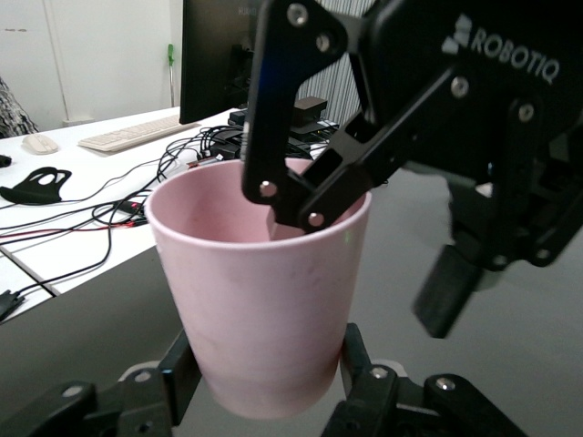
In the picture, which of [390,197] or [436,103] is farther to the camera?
[390,197]

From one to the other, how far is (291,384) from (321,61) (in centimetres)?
10.0

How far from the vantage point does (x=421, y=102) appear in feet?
0.354

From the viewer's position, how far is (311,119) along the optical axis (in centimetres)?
135.5

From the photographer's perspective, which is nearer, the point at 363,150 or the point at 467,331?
the point at 363,150

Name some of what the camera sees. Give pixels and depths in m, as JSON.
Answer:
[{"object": "cup", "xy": [260, 299], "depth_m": 0.090}]

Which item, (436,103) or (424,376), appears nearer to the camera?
(436,103)

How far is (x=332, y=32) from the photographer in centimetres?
9.5

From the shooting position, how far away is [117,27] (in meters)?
2.126

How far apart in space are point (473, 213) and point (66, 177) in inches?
39.01

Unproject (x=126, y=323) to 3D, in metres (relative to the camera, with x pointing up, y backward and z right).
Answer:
(-0.155, -0.537, -0.258)

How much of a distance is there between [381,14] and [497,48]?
3.9cm

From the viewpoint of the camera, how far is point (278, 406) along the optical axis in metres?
0.122

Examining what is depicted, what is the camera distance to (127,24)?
2.167m

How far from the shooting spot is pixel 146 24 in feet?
7.413

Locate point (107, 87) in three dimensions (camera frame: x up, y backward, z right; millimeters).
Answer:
(853, -2217, -1188)

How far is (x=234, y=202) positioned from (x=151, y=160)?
98.4 cm

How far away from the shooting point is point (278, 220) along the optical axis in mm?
119
